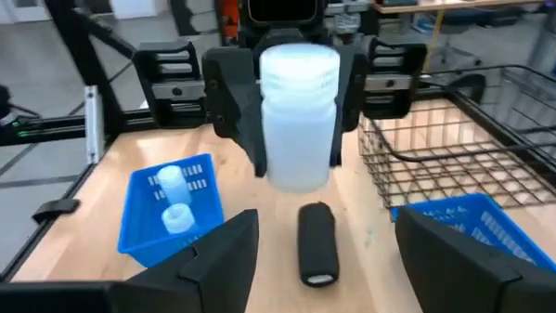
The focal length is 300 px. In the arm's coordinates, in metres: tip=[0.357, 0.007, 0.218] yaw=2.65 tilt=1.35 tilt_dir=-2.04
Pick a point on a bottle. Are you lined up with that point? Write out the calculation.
Bottle: pixel (298, 110)
Where the gripper would land if lowered straight down: below the picture
Gap right in the picture ~ -0.007 m
Gap up in the picture ~ 0.027 m
Picture right, in the arm's axes = (cos(yaw), sin(yaw)) = (cos(2.65), sin(2.65)) = (-0.882, 0.472)
Picture up, in the arm's axes = (-sin(yaw), cos(yaw)) = (-0.472, -0.882)
Move = gap right * picture right + gap up * picture up = -0.007 * (-0.882, 0.472) + 0.027 * (-0.472, -0.882) = (-0.007, -0.027) m
Goal = tip + move = (0.357, 0.007) + (-0.007, -0.027) = (0.350, -0.020) m
Distance to move = sqrt((-0.007)**2 + (-0.027)**2) = 0.028 m
Lined up (within 0.02 m)? 0.028 >= 0.02, so no
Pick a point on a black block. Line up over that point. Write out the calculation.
Black block: pixel (316, 242)
Where the gripper would land if lowered straight down: below the picture
Gap right in the picture ~ -0.007 m
Gap up in the picture ~ 0.153 m
Picture right, in the arm's axes = (cos(yaw), sin(yaw)) = (cos(2.65), sin(2.65)) = (-0.882, 0.472)
Picture up, in the arm's axes = (-sin(yaw), cos(yaw)) = (-0.472, -0.882)
Move = gap right * picture right + gap up * picture up = -0.007 * (-0.882, 0.472) + 0.153 * (-0.472, -0.882) = (-0.066, -0.138) m
Goal = tip + move = (0.357, 0.007) + (-0.066, -0.138) = (0.291, -0.131) m
Distance to move = sqrt((-0.066)**2 + (-0.138)**2) = 0.153 m
Lined up to begin with (within 0.02 m)? 0.153 >= 0.02, so no
